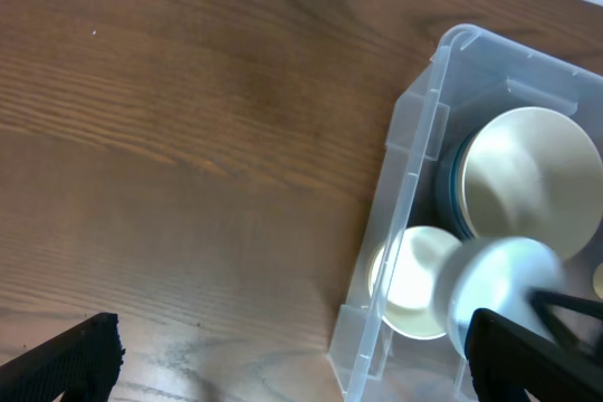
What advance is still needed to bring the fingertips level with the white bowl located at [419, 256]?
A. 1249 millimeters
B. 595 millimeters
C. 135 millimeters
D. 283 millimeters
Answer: D. 283 millimeters
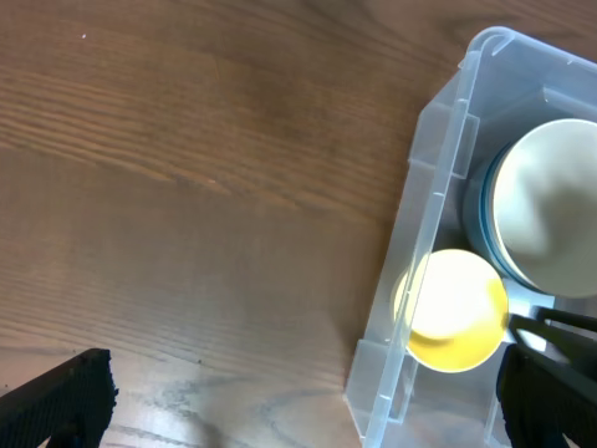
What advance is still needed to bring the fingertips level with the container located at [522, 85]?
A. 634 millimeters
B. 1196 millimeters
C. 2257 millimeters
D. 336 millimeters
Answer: D. 336 millimeters
